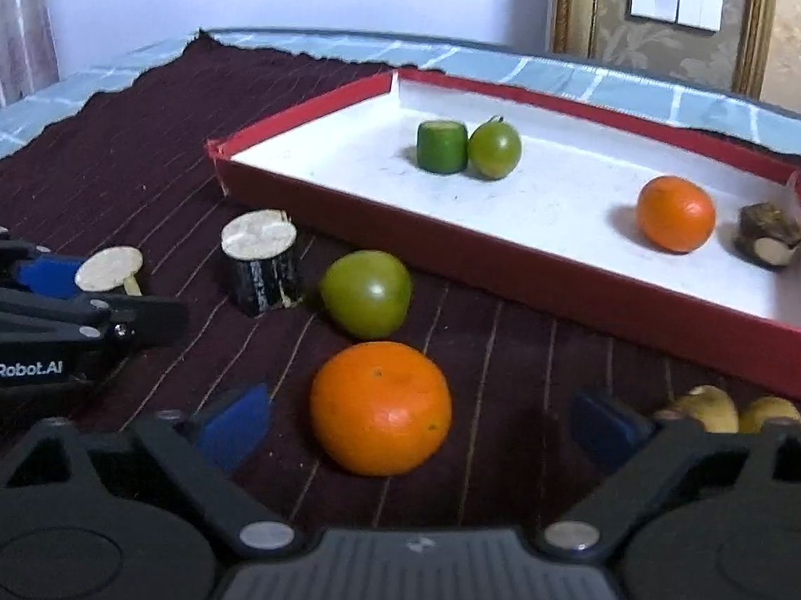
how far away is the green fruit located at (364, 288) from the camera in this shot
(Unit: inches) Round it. 7 in
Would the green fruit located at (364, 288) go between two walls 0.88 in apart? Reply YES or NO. NO
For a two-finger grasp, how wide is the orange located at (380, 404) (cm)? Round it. 4 cm
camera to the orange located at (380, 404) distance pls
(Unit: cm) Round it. 14 cm
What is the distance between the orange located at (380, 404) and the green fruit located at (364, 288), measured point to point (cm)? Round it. 6 cm
